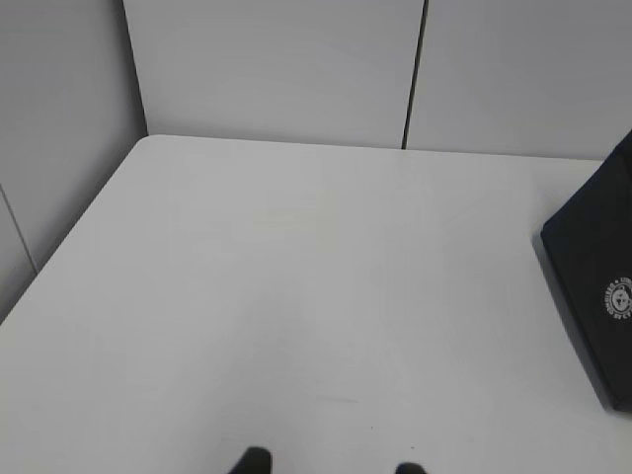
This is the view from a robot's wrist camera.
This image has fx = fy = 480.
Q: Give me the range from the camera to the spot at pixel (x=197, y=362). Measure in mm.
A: Close to 411 mm.
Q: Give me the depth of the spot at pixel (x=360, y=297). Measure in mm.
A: That's 463 mm.
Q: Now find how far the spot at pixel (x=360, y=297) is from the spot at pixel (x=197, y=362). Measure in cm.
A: Roughly 15.9 cm.
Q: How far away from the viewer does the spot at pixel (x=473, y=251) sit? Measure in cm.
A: About 51.0 cm.
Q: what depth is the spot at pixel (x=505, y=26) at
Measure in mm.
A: Maybe 567 mm.
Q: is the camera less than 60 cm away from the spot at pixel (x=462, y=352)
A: yep
